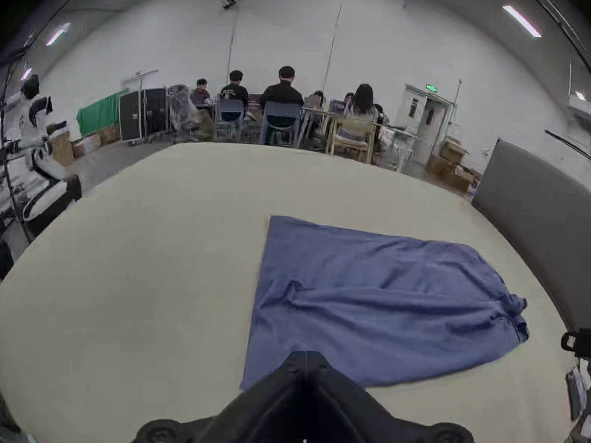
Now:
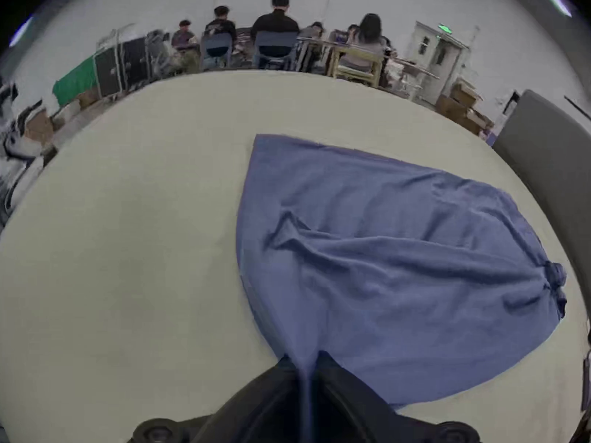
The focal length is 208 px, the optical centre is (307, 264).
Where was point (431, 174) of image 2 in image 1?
[395, 241]
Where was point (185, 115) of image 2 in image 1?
[215, 187]
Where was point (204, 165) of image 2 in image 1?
[236, 234]
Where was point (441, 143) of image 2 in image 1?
[417, 211]
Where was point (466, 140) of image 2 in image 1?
[444, 202]
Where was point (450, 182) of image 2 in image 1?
[412, 245]
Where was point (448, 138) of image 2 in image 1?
[425, 204]
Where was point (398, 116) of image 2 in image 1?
[381, 191]
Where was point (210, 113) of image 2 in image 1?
[235, 189]
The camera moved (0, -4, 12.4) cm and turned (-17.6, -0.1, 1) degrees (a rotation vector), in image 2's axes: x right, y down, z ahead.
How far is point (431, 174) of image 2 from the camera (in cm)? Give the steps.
Match in image 1: (395, 241)
Lens distortion: too large to triangulate
Depth by eye ≈ 27.9 cm
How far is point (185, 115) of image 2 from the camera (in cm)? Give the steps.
Match in image 1: (215, 187)
Lens distortion: too large to triangulate
Depth by eye ≈ 35.9 cm
